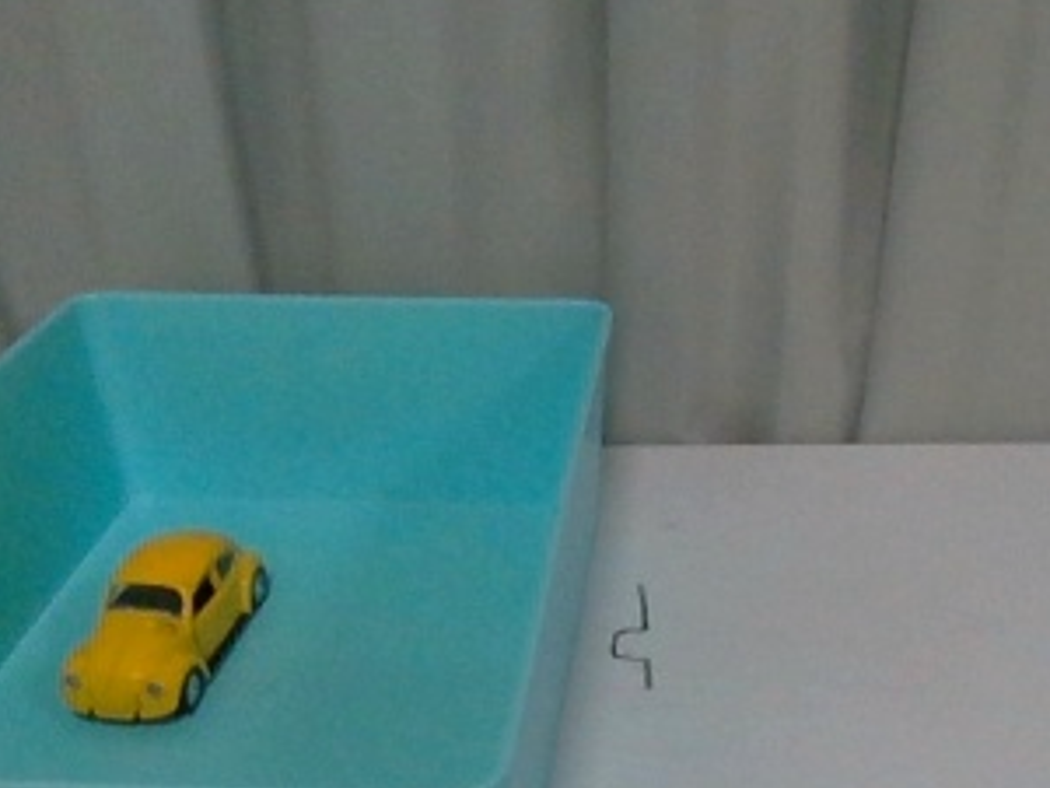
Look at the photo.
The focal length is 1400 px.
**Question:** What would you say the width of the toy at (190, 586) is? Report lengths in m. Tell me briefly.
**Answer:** The true width of the toy at (190, 586) is 0.047m.

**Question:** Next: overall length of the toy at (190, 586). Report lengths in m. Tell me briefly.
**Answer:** The longest visible dimension of the toy at (190, 586) is 0.081m.

